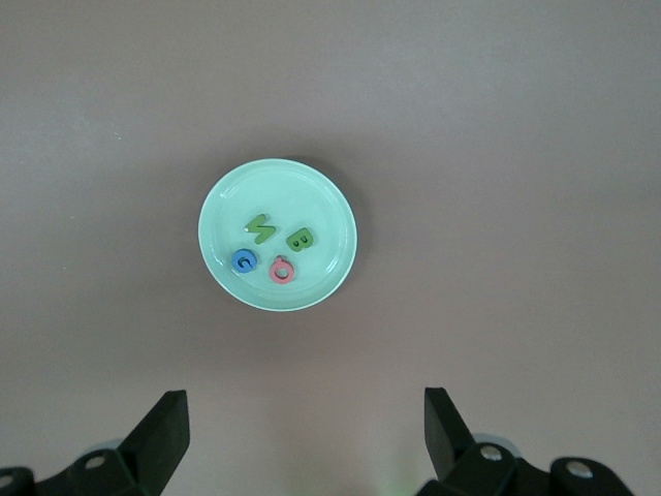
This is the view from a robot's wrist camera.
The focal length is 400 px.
Measured from the camera, the spot at (x=381, y=472) is 64.1 centimeters away.
Measured from the camera, the spot at (x=55, y=328) is 58.5 centimeters away.
Measured from the camera, the spot at (x=65, y=361) is 60.2 centimeters away.
Measured from the camera, the spot at (x=115, y=383) is 61.1 centimeters away.
Measured from the camera, the spot at (x=608, y=65) is 44.1 centimeters away.
Measured from the camera, the spot at (x=99, y=192) is 51.7 centimeters away.
The distance between the lens and the spot at (x=536, y=260) is 51.7 centimeters.
A string stretched from the spot at (x=381, y=472) to the spot at (x=65, y=361) would measure 52.3 centimeters.
